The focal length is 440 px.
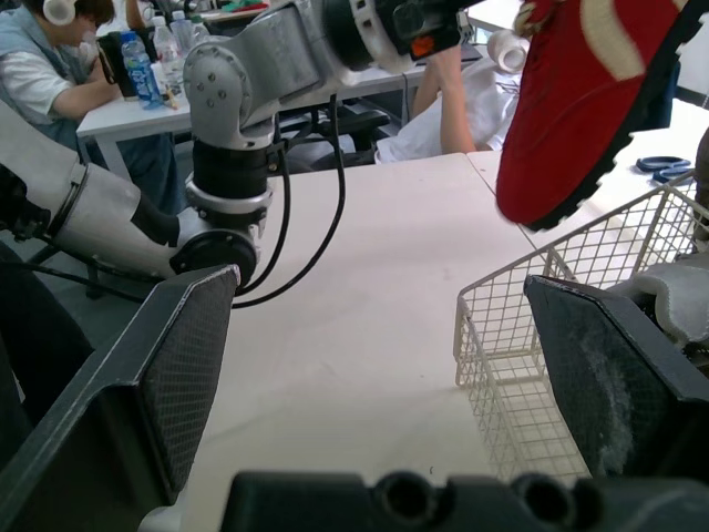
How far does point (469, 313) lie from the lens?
1.026 feet

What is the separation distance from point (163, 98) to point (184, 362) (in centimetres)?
120.3

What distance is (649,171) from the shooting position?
2.111 feet

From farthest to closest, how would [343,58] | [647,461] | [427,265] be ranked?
[427,265] > [343,58] > [647,461]

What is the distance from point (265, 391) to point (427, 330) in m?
0.17

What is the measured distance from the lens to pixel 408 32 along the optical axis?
22.5 cm

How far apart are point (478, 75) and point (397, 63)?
0.80 meters

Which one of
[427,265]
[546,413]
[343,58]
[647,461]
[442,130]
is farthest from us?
[442,130]

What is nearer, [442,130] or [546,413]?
[546,413]

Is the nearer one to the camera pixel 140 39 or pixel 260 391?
pixel 260 391

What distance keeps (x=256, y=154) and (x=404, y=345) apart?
0.23m

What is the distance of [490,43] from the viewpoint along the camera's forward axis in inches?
36.66

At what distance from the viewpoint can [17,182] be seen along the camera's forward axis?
10.16 inches

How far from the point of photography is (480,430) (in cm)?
34.7

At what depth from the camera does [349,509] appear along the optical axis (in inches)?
1.74

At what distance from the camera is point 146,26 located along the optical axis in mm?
1108

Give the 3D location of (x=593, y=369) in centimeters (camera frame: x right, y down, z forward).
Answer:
(4.2, 1.8, 7.5)

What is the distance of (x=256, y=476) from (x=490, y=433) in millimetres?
338

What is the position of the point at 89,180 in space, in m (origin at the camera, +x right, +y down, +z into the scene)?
(-0.181, -0.057, 0.293)

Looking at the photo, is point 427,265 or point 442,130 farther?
point 442,130

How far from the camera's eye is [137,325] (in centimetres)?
6.7

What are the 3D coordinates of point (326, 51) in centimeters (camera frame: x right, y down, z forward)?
(-1.7, -12.4, 25.2)

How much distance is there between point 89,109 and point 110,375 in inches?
54.66
